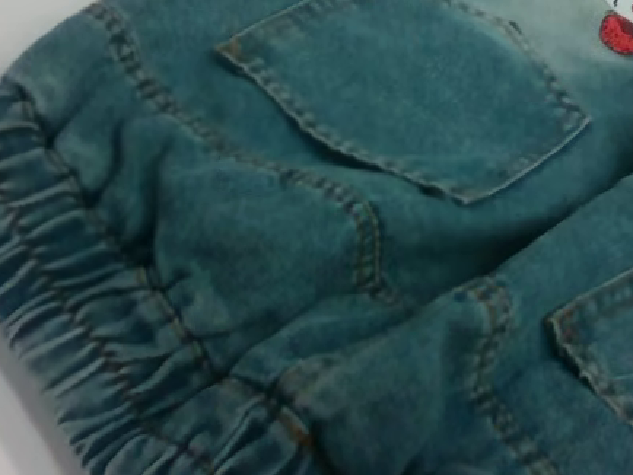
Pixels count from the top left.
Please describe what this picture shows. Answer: It shows a close-up of a blue-green denim garment with patch pockets, stitched seams and a gathered elastic waistband, lying on a pale surface.
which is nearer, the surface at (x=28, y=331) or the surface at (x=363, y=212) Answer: The surface at (x=28, y=331).
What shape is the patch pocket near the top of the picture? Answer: It is roughly a five-sided shape, with a shallow point along one end.
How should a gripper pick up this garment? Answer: Pinch a thick fold of the fabric firmly and lift slowly, since the cloth is soft and will sag.
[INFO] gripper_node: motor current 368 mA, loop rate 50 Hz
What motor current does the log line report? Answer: The log line reports a motor current of 368 mA.
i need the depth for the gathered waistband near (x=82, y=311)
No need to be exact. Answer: 240 millimeters.
